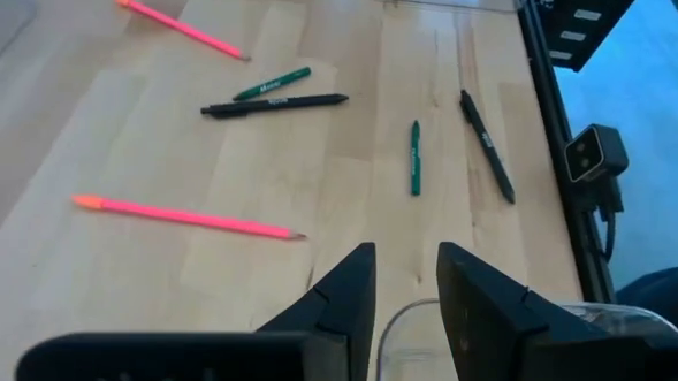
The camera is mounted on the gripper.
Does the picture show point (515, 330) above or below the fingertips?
Below
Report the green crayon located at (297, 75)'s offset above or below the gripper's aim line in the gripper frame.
Up by 4.6 cm
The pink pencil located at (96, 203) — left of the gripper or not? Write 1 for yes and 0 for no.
1
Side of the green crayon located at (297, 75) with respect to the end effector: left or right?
Left
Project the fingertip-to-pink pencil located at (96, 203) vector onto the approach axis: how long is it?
18.4 cm
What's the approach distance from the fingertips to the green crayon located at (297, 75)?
32.6 cm
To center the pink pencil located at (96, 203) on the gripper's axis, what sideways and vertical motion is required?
Left by 23.5 cm / down by 4.8 cm
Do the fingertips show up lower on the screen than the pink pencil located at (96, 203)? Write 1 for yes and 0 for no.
1
